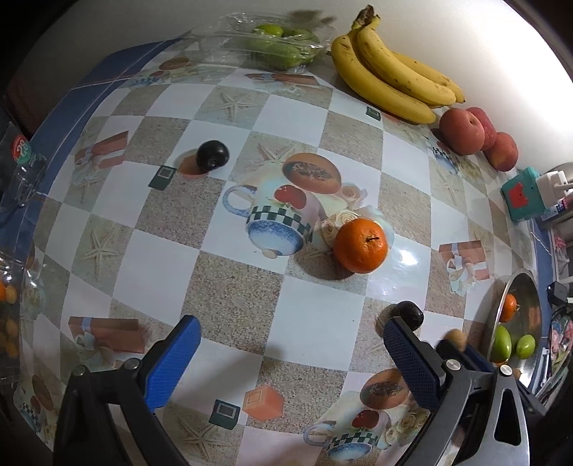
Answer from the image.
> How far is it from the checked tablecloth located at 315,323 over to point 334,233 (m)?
0.072 metres
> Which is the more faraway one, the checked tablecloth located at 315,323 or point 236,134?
point 236,134
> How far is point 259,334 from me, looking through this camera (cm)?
14.8 centimetres
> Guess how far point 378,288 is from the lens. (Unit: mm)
169 millimetres
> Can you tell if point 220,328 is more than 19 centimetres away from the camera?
no
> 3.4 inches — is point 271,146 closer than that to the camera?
no
